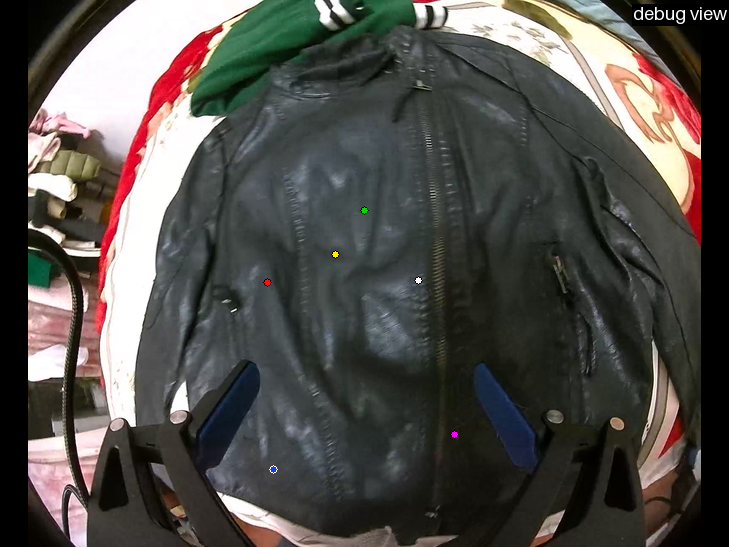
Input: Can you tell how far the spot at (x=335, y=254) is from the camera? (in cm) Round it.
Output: The depth is 21 centimetres.
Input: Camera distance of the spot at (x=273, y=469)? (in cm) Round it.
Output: It's roughly 18 centimetres from the lens.
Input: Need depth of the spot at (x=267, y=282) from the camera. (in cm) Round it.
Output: 22 centimetres.
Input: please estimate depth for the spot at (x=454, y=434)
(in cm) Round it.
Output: It's 15 centimetres away.
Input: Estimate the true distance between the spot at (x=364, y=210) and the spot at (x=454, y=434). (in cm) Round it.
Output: Around 19 centimetres, point to point.
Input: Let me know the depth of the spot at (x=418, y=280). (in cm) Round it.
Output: Roughly 18 centimetres from the viewpoint.
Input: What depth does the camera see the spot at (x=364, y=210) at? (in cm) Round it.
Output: 20 centimetres, roughly.
